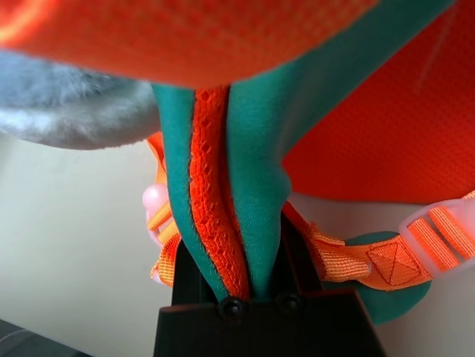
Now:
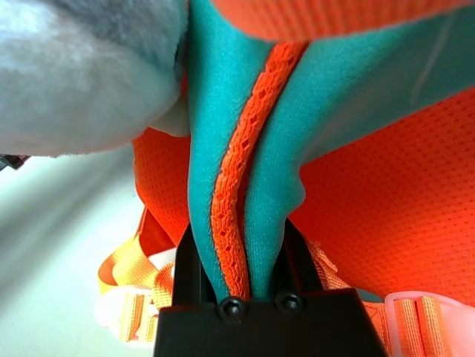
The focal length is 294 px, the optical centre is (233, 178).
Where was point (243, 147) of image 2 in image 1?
moved
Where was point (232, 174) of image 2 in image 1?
moved
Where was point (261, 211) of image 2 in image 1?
moved
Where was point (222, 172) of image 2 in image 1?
moved
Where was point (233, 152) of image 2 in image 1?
moved
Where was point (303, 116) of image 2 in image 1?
moved
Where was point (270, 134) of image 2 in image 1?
moved
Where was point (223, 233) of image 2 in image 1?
moved
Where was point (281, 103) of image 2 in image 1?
moved
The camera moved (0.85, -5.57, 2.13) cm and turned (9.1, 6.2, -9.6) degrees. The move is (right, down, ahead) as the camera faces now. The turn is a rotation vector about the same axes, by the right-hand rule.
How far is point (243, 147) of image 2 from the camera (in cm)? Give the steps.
Same point in image 1: it moved, so can't triangulate
Depth by eye ≈ 6.6 cm
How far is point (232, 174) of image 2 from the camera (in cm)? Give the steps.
Same point in image 1: it moved, so can't triangulate
Depth by eye ≈ 6.9 cm
